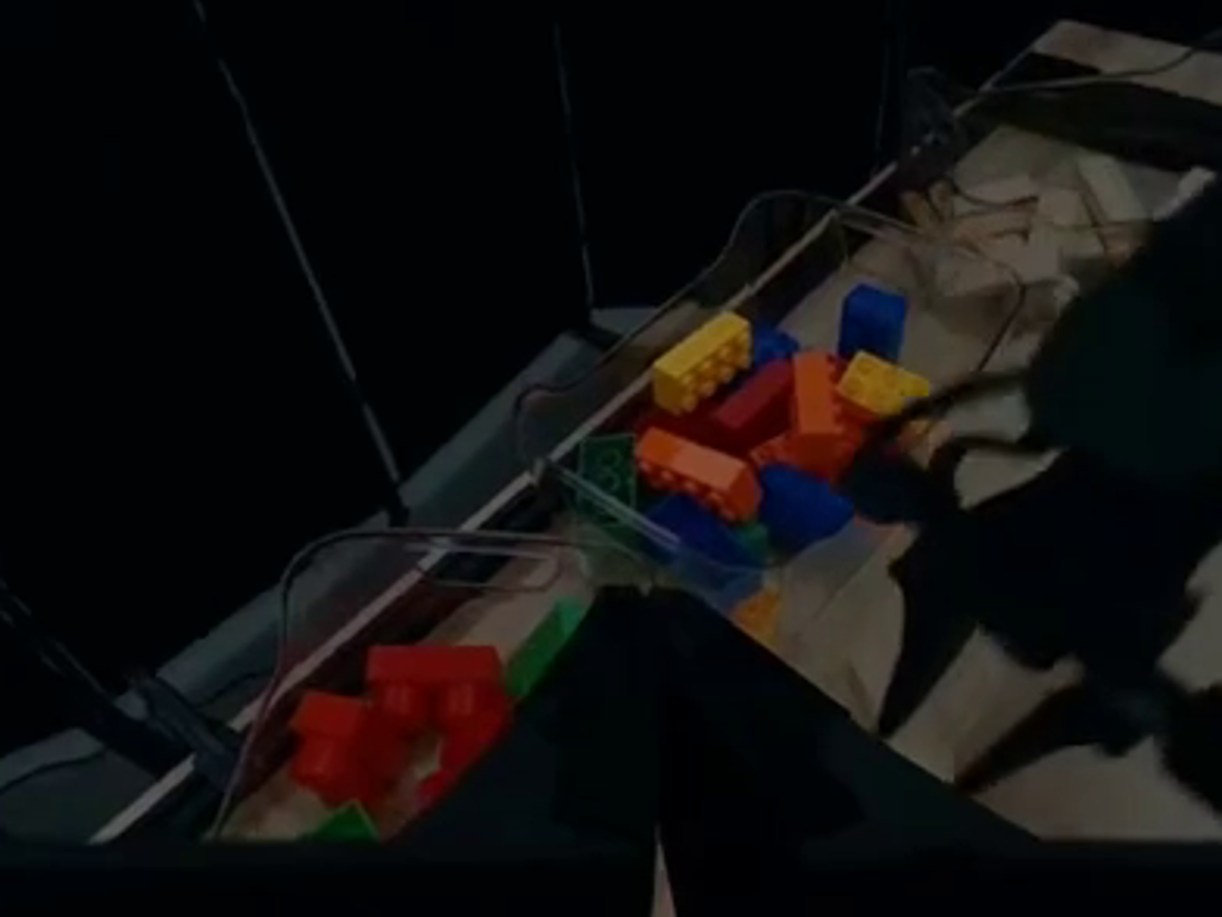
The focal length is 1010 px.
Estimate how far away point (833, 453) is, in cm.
56.0
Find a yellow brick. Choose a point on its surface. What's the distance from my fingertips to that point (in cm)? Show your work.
Where the fingertips would meet: at (656, 646), depth ≈ 11.0 cm
Yellow brick: at (696, 366), depth ≈ 58.5 cm
Forward = object depth - fingertip depth = 58.5 - 11.0 = 47.5 cm
Right of the fingertips ≈ 6.7 cm
Down from the fingertips ≈ -7.9 cm
Total distance = √(forward² + right² + down²) = √(47.5² + 6.7² + (-7.9)²) = 48.6 cm
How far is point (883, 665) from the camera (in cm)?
51.2
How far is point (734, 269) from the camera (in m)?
0.626
